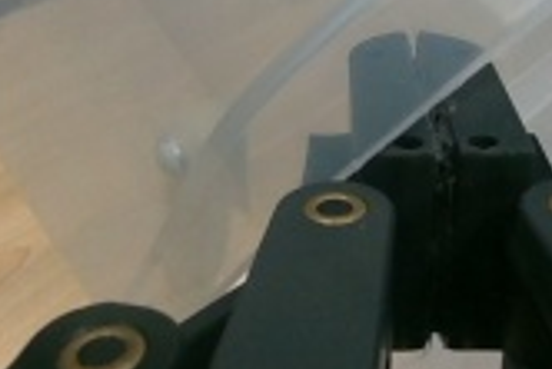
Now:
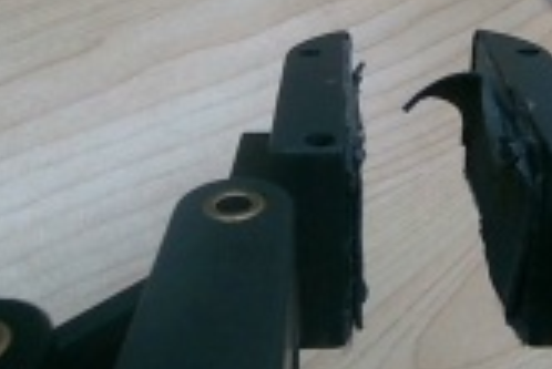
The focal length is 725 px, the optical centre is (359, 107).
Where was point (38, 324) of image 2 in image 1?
on the gripper
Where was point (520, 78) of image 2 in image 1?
on the gripper
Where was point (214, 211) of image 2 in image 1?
on the gripper
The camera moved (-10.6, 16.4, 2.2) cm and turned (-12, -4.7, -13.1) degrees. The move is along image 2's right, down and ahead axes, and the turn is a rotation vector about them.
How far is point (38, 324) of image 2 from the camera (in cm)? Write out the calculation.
Same point in image 1: it moves with the camera, so can't triangulate
Estimated depth ≈ 6.3 cm
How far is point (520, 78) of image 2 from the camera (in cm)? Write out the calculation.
Same point in image 1: it moves with the camera, so can't triangulate
Estimated depth ≈ 9.7 cm
